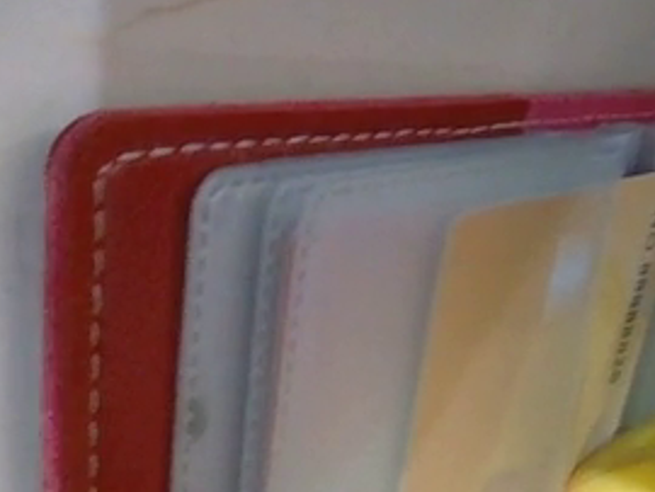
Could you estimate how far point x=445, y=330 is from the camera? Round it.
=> about 0.10 meters
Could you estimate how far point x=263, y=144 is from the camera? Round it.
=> about 0.08 meters
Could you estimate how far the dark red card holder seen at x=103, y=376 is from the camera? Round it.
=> about 0.07 meters
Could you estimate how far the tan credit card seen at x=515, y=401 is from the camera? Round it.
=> about 0.12 meters
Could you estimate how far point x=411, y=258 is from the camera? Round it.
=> about 0.10 meters
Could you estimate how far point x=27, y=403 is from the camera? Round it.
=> about 0.08 meters
